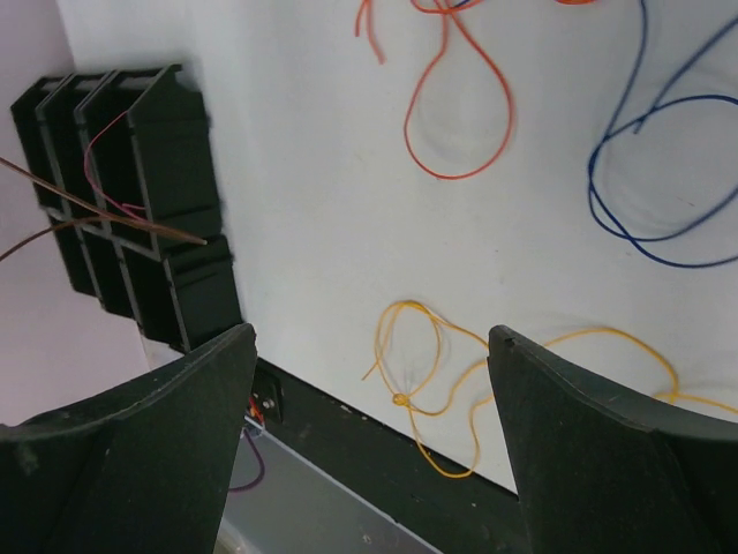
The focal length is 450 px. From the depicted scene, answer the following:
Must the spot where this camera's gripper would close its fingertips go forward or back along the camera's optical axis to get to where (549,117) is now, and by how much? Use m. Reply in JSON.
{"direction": "forward", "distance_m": 0.097}

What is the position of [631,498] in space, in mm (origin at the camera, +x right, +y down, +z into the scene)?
(38, 32, 66)

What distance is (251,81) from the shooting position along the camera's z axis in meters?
0.392

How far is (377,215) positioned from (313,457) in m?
0.345

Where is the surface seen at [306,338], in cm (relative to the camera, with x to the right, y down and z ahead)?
(-7.2, 6.2, 47.8)

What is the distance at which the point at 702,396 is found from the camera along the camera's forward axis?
24.6 centimetres

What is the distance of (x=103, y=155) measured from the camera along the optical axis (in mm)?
479

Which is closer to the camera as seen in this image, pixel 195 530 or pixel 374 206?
pixel 195 530

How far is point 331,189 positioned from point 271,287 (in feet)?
0.517

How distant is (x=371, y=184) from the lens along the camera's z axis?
1.131ft

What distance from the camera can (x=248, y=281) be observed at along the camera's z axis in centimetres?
51.0

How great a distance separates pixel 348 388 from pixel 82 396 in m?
0.578

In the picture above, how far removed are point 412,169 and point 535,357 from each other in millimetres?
229

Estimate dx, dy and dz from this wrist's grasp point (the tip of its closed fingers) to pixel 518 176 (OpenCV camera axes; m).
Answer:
(0.088, -0.079, 0.120)

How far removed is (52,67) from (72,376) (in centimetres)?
48.0

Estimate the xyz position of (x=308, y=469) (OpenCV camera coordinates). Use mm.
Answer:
(-84, 241, 573)

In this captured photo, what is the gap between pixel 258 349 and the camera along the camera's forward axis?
55.4cm

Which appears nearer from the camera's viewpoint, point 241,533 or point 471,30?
point 471,30

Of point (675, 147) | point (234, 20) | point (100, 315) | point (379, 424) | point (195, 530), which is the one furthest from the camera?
point (100, 315)

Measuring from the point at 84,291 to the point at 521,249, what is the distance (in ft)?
2.333

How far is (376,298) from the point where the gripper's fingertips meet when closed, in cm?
23.7

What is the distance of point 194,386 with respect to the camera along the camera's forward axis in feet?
0.326

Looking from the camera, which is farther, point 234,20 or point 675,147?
point 234,20

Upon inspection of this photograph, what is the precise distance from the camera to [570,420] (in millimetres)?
86

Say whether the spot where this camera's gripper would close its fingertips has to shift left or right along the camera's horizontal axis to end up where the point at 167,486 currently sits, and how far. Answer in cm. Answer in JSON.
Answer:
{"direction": "left", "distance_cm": 3.9}

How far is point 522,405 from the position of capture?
114 millimetres

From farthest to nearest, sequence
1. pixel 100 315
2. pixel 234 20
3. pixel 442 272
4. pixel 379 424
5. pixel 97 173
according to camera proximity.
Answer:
pixel 100 315
pixel 97 173
pixel 379 424
pixel 234 20
pixel 442 272
